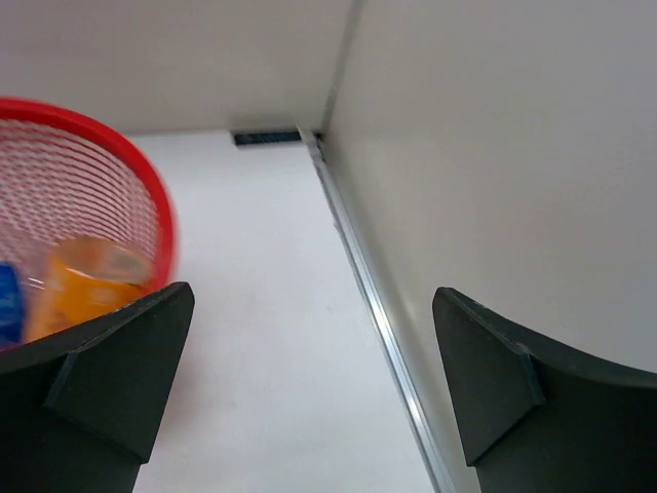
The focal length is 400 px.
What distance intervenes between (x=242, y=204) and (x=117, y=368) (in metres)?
0.486

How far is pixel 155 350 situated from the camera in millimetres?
120

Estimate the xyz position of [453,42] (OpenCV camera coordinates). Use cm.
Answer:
(12.4, -20.9, 39.7)

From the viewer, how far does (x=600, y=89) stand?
28.0cm

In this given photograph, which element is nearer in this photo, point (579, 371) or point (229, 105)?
point (579, 371)

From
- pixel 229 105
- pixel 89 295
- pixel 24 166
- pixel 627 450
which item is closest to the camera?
pixel 627 450

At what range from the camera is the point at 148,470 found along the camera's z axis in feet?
1.288

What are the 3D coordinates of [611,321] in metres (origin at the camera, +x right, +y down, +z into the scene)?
(0.214, 0.052, 0.301)

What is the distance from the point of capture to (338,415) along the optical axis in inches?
18.10

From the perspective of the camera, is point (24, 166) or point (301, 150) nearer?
point (24, 166)

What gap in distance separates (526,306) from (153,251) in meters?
0.329

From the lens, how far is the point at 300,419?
448 mm

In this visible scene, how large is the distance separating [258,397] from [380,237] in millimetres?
272

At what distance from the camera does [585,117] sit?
29.3 cm

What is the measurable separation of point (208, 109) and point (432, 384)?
0.489m

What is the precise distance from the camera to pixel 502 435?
0.092 m

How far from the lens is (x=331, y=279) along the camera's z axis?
0.544 meters
